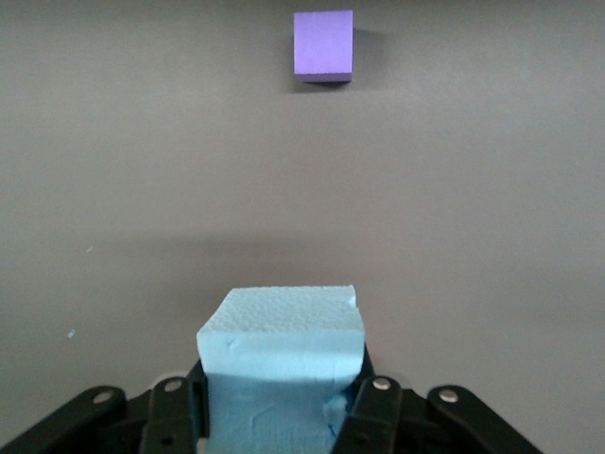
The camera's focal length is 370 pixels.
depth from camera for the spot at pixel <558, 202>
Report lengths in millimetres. Its depth is about 443 millimetres.
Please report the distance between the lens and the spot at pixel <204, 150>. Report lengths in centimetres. 47.9 centimetres, roughly.
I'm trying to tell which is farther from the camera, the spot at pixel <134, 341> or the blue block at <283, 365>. It's the spot at pixel <134, 341>.
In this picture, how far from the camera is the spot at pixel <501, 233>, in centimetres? I'd say 45.9 centimetres.
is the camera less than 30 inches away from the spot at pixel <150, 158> Yes
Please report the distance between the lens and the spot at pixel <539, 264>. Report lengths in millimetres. The depth is 463 millimetres.
